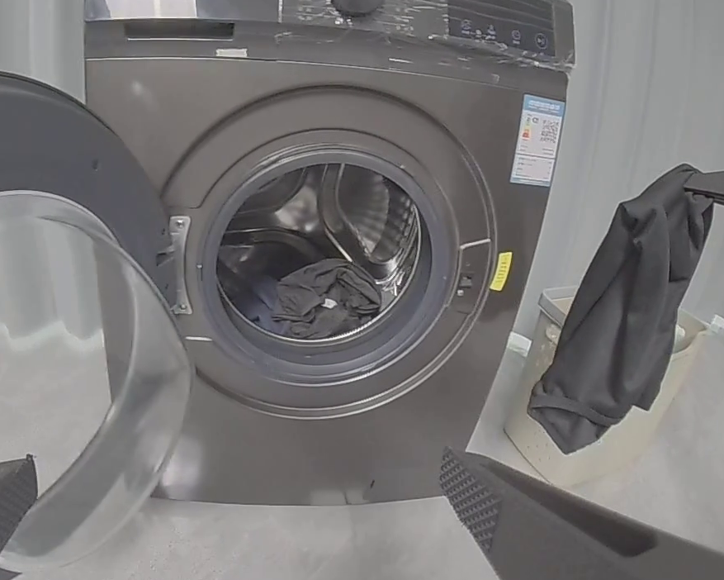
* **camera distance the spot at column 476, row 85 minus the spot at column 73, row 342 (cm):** 16
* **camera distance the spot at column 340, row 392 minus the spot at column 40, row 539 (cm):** 37
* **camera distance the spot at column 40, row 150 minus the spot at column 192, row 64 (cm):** -15
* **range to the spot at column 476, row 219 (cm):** 57
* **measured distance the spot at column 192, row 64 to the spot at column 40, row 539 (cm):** 49
